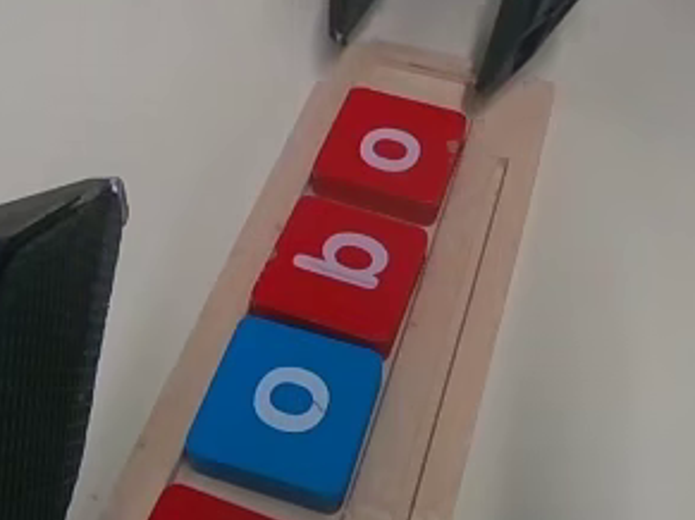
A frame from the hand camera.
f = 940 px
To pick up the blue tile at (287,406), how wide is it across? About 0.031 metres.
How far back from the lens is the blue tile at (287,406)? About 0.180 metres.
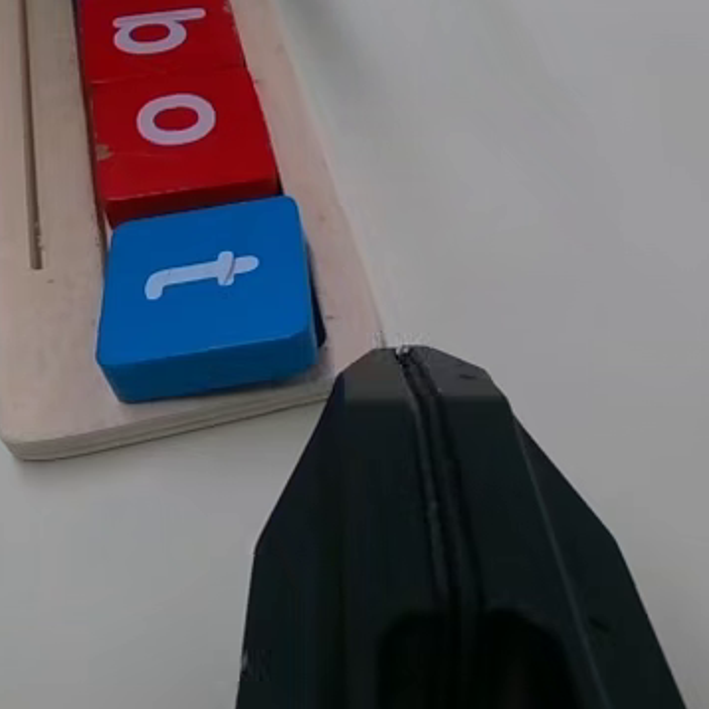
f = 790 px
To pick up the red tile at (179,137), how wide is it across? About 0.031 metres.
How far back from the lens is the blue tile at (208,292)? About 0.124 metres.
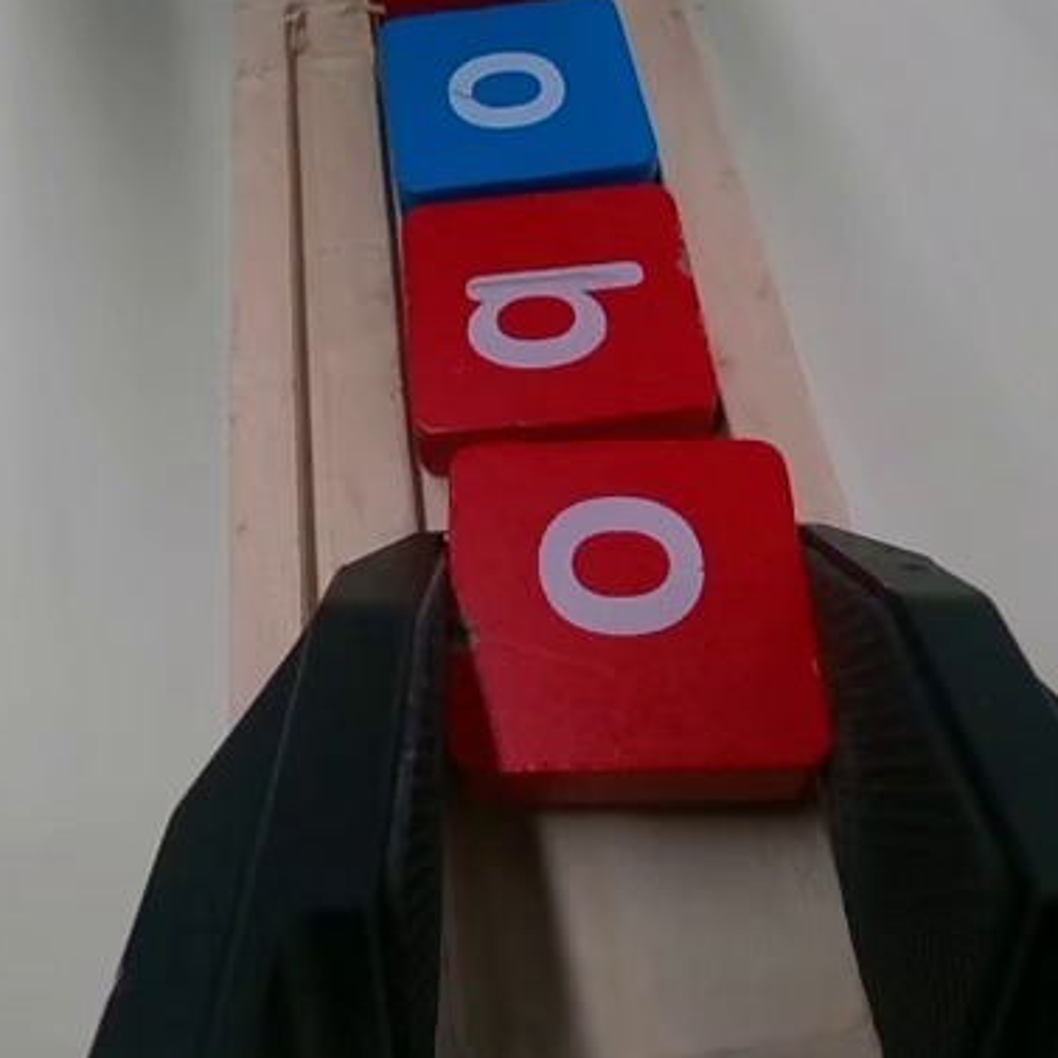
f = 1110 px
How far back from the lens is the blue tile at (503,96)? About 0.128 metres.
